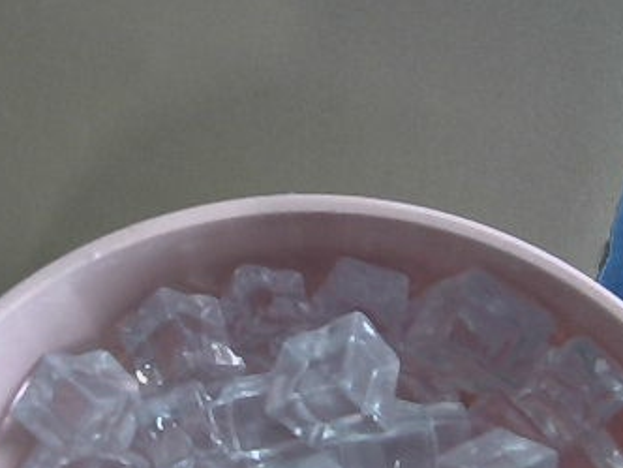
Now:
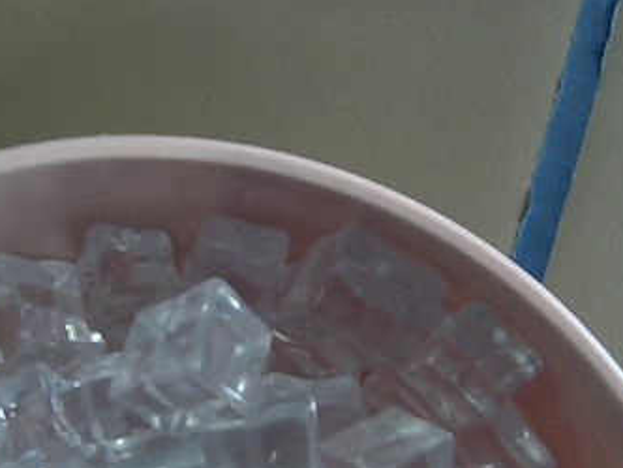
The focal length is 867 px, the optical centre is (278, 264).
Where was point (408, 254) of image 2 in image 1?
[521, 295]
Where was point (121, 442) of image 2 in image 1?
[257, 453]
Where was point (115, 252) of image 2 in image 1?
[261, 289]
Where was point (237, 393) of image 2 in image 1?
[376, 409]
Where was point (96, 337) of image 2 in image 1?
[237, 361]
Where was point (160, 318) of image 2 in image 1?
[302, 345]
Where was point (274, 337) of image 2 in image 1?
[400, 363]
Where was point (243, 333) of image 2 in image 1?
[376, 359]
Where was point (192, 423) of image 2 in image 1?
[328, 436]
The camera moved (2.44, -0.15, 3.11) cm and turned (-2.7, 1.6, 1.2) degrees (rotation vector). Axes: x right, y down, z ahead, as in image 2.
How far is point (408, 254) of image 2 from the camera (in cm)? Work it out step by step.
Same point in image 1: (521, 295)
Lens distortion: small
With the camera's turn undone = (521, 295) rotated by (2.7, -1.6, -1.2) degrees = (495, 249)
Disparity in x = 495 − 408 = 87 px
Pixels from centre = 495 − 278 = 217 px
Depth = (focal length × move right − pixels from centre × move ahead) ÷ disparity = (867 × 2.44 − 217 × 3.11) ÷ 87 = (2115.48 − 674.87) ÷ 87 = 1440.61 ÷ 87 = 16.6 cm
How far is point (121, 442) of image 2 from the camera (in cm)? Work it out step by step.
Same point in image 1: (257, 453)
Lens distortion: small
With the camera's turn undone = (257, 453) rotated by (2.7, -1.6, -1.2) degrees = (237, 411)
Disparity in x = 237 − 121 = 116 px
Pixels from centre = 237 − 278 = -41 px
Depth = (focal length × move right − pixels from centre × move ahead) ÷ disparity = (867 × 2.44 − (-41) × 3.11) ÷ 116 = (2115.48 − (-127.51)) ÷ 116 = 2242.99 ÷ 116 = 19.3 cm
